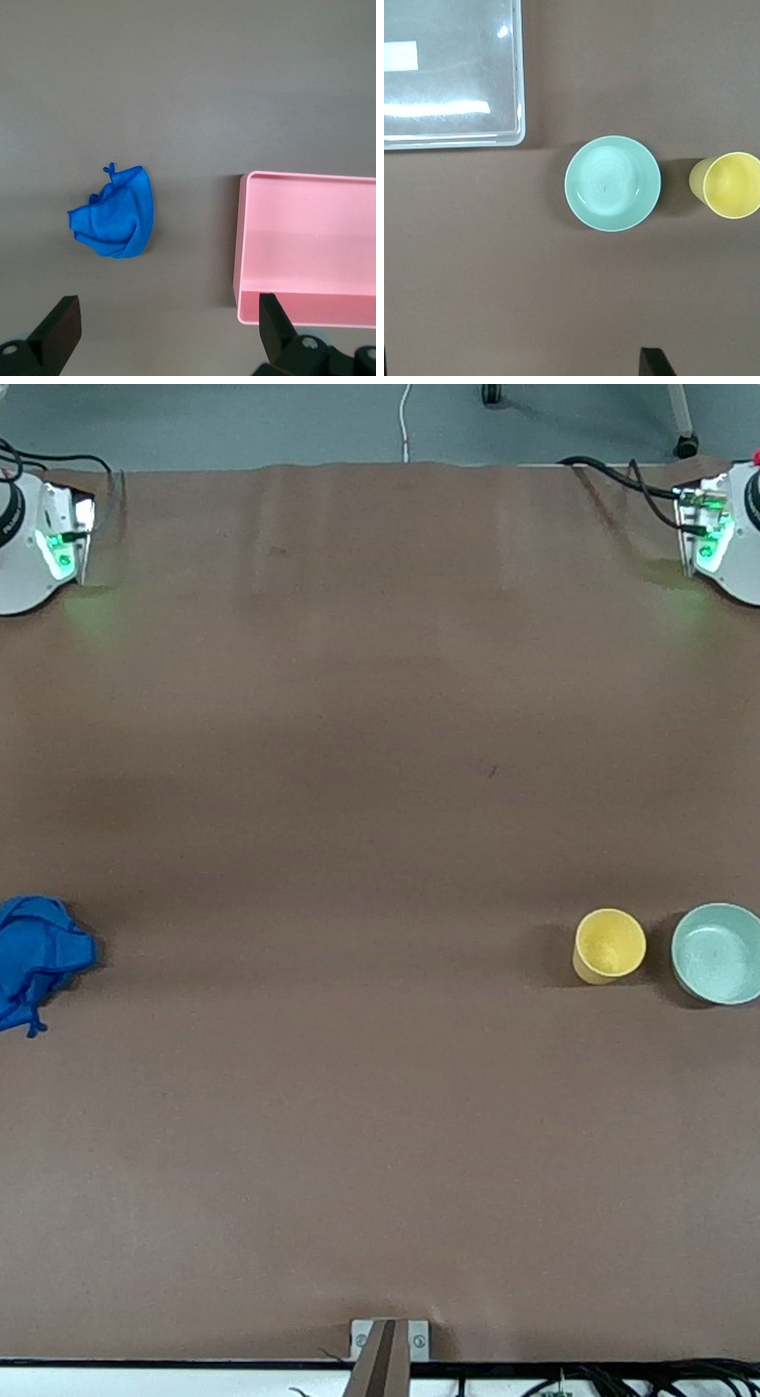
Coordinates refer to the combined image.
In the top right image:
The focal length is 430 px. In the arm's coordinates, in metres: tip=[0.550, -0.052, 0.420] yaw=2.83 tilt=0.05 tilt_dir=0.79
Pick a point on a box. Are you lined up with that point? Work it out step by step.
Box: at (518, 73)
Spot straight below the gripper: (538, 215)
Offset right in the picture ≈ -0.016 m
Offset up in the picture ≈ 0.173 m
Picture right, in the arm's axes = (cos(yaw), sin(yaw)) = (cos(2.83), sin(2.83)) = (-0.952, 0.307)
Picture up, in the arm's axes = (-sin(yaw), cos(yaw)) = (-0.307, -0.952)
Move = offset right × picture right + offset up × picture up = -0.016 × (-0.952, 0.307) + 0.173 × (-0.307, -0.952) = (-0.038, -0.170) m
Goal = tip + move = (0.550, -0.052) + (-0.038, -0.170) = (0.512, -0.222) m
Length of the move = √((-0.038)² + (-0.170)²) = 0.174 m
Lined up (within 0.02 m)? 0.174 ≥ 0.02, so no
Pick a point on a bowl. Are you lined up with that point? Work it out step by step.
Bowl: at (613, 183)
Spot straight below the gripper: (538, 215)
Offset right in the picture ≈ 0.103 m
Offset up in the picture ≈ 0.043 m
Picture right, in the arm's axes = (cos(yaw), sin(yaw)) = (cos(2.83), sin(2.83)) = (-0.952, 0.307)
Picture up, in the arm's axes = (-sin(yaw), cos(yaw)) = (-0.307, -0.952)
Move = offset right × picture right + offset up × picture up = 0.103 × (-0.952, 0.307) + 0.043 × (-0.307, -0.952) = (-0.111, -0.009) m
Goal = tip + move = (0.550, -0.052) + (-0.111, -0.009) = (0.439, -0.061) m
Length of the move = √((-0.111)² + (-0.009)²) = 0.111 m
Lined up (within 0.02 m)? 0.111 ≥ 0.02, so no
